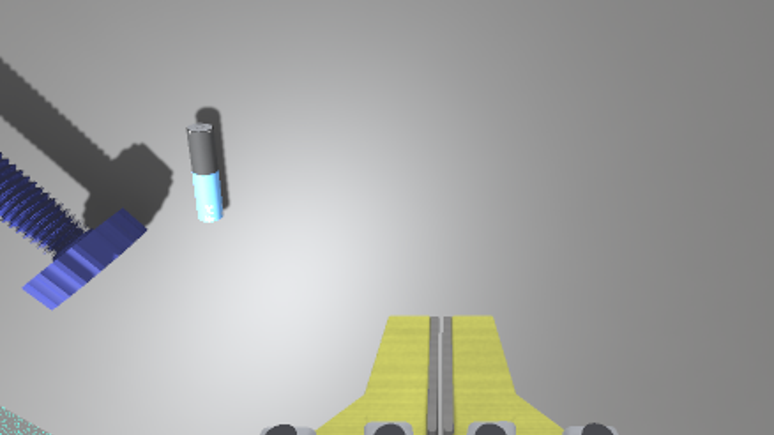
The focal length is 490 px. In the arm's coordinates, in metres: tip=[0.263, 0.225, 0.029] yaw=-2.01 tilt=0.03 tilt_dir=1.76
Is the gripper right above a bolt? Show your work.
Bolt: pixel (60, 236)
Spot straight below the gripper: (448, 142)
Gap right in the image: about -0.162 m
Gap up in the image: about -0.034 m
Image right, in the arm's axes = (cos(yaw), sin(yaw)) = (cos(-2.01), sin(-2.01)) = (-0.425, -0.905)
Image up, in the arm's axes = (-sin(yaw), cos(yaw)) = (0.905, -0.425)
Move = gap right * image right + gap up * image up = -0.162 * (-0.425, -0.905) + (-0.034) * (0.905, -0.425) = (0.038, 0.161) m
Goal = tip + move = (0.263, 0.225) + (0.038, 0.161) = (0.301, 0.386) m
Length of the move = sqrt(0.038^2 + 0.161^2) = 0.165 m
Lined up (within 0.02 m)? 0.165 >= 0.02, so no
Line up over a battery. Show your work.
Battery: pixel (205, 172)
Spot straight below the gripper: (448, 142)
Gap right in the image: about -0.106 m
Gap up in the image: about -0.012 m
Image right, in the arm's axes = (cos(yaw), sin(yaw)) = (cos(-2.01), sin(-2.01)) = (-0.425, -0.905)
Image up, in the arm's axes = (-sin(yaw), cos(yaw)) = (0.905, -0.425)
Move = gap right * image right + gap up * image up = -0.106 * (-0.425, -0.905) + (-0.012) * (0.905, -0.425) = (0.034, 0.101) m
Goal = tip + move = (0.263, 0.225) + (0.034, 0.101) = (0.297, 0.326) m
Length of the move = sqrt(0.034^2 + 0.101^2) = 0.107 m
Lined up before the move (within 0.02 m)? 0.107 >= 0.02, so no
